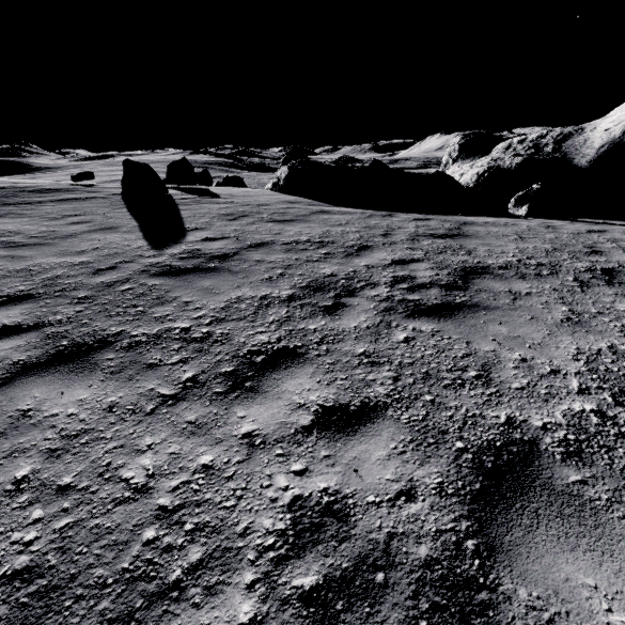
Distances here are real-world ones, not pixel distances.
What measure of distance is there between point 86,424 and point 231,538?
5.27 ft

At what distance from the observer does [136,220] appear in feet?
29.5

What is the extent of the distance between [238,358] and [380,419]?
5.15ft

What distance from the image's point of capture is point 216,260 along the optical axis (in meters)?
6.28

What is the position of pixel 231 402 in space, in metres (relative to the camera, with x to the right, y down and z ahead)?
(-0.70, 0.77, 2.96)

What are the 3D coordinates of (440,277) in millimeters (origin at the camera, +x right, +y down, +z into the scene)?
(2074, -578, 5548)

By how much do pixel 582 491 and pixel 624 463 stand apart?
1.60ft

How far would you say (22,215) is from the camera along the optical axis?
31.3ft

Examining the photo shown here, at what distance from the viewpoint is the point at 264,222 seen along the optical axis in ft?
29.5

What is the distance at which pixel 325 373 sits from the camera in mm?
3313

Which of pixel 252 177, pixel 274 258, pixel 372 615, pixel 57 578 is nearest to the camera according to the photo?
pixel 372 615

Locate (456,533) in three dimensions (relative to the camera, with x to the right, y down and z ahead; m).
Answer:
(0.82, 1.26, 1.98)

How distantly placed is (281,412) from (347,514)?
0.97 metres

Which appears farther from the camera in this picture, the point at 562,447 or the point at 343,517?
the point at 562,447

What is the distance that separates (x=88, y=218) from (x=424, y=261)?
880 cm

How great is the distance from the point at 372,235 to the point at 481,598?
7.00 meters

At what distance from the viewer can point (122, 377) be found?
3.27 meters

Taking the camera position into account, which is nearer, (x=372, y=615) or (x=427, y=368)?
(x=372, y=615)

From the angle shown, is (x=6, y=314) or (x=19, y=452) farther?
(x=6, y=314)

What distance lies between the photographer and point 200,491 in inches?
87.2

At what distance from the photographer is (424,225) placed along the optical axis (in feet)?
29.3

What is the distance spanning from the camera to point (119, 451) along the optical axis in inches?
98.5

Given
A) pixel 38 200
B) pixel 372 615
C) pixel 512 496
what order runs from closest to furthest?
pixel 372 615, pixel 512 496, pixel 38 200
